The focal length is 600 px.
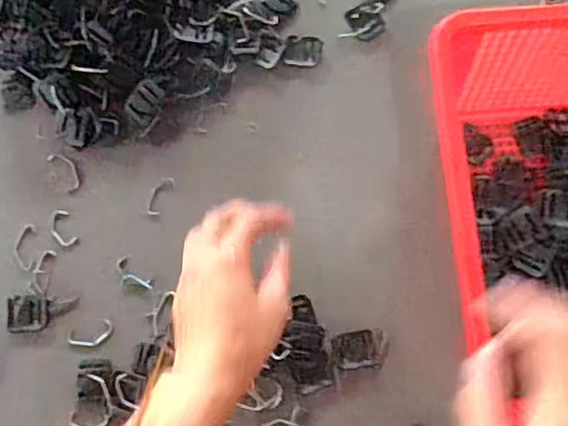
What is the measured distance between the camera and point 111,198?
532 mm

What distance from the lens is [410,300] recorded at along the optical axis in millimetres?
503

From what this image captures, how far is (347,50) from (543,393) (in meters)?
0.373

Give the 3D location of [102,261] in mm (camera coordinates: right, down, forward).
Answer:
(-154, 41, 519)

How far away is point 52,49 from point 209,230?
26.4cm

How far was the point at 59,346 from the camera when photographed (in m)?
0.499

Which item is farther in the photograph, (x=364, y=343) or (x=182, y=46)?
(x=182, y=46)

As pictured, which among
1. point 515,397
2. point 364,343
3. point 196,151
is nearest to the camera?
point 515,397

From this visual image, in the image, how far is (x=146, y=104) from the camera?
542 mm

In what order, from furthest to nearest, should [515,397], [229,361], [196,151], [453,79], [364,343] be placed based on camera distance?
[196,151] > [364,343] > [453,79] > [229,361] > [515,397]

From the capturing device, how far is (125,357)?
501 millimetres

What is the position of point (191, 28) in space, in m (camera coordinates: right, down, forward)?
(-0.085, -0.170, 0.553)

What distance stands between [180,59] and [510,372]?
399mm

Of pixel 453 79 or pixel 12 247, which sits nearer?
pixel 453 79

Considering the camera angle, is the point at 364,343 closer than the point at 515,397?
No

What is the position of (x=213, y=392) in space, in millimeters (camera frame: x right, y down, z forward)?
(-37, 95, 322)

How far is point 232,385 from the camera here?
0.334 meters

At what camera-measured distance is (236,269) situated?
37.1 centimetres

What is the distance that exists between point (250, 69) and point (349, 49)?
0.094 meters

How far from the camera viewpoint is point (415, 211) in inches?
20.36

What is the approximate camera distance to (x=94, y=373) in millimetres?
497

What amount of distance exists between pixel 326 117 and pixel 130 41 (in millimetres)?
188

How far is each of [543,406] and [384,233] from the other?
26.0cm
